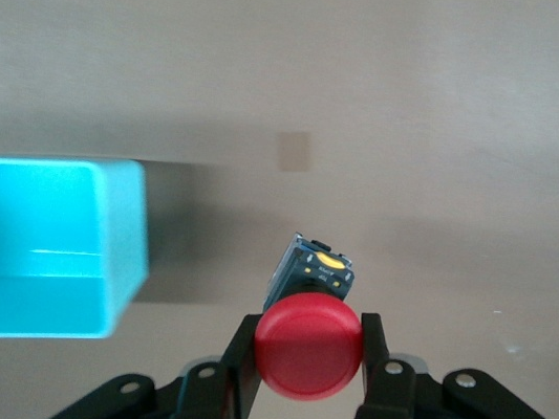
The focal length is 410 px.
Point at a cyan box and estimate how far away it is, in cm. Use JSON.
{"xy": [72, 215], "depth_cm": 29.6}
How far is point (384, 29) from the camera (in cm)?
28.6
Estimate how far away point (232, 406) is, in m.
0.116
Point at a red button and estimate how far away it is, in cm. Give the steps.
Pixel: (309, 335)
Edge pixels: (255, 346), (361, 346)
Size in the image = 361 − 255 = 106 px
Real size ≈ 3.5 cm
Distance from the camera = focal length × real size / size in the image = 410 × 3.5 / 106 = 13.5 cm
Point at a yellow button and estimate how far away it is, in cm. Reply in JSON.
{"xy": [326, 260], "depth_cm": 17.4}
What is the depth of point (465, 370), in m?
0.111
